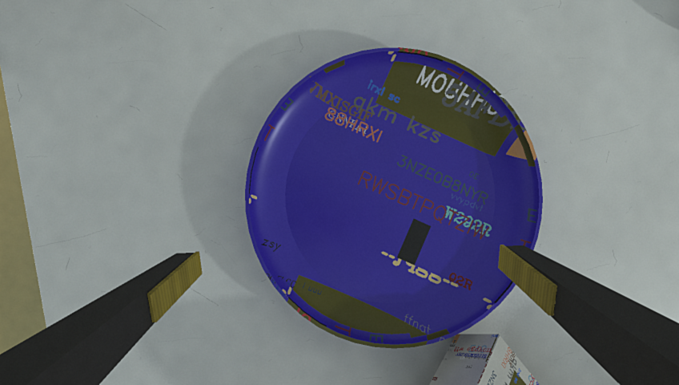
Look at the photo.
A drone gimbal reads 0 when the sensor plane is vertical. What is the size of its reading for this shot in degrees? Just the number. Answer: 87
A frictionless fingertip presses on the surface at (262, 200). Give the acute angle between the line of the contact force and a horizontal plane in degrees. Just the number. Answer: 54
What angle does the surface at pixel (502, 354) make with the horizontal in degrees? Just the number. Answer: 32
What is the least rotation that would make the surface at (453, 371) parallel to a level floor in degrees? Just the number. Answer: 90
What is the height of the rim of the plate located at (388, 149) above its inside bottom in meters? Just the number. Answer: 0.017
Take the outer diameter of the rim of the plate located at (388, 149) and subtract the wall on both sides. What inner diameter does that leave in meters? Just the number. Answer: 0.195
